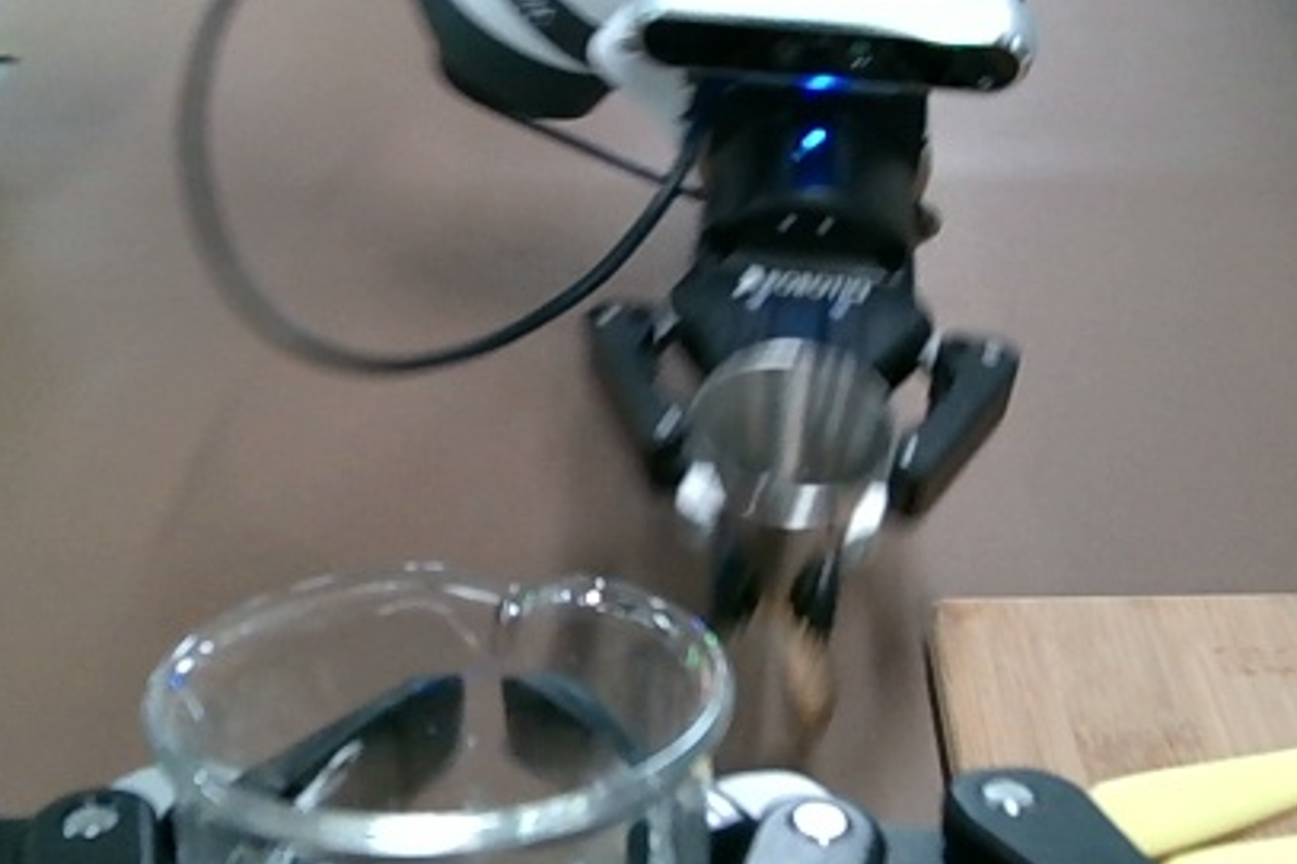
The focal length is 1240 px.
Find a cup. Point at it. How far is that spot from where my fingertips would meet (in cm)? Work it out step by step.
Where the fingertips would meet: pixel (497, 713), depth ≈ 16.4 cm
Cup: pixel (447, 776), depth ≈ 14.5 cm
Ahead = object depth - fingertip depth = 14.5 - 16.4 = -1.9 cm
Right of the fingertips ≈ -0.5 cm
Down from the fingertips ≈ 0.1 cm
Distance = √(ahead² + right² + down²) = √((-1.9)² + (-0.5)² + 0.1²) = 2.0 cm
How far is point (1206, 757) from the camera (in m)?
0.353
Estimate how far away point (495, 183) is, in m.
0.684
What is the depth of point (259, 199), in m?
0.699
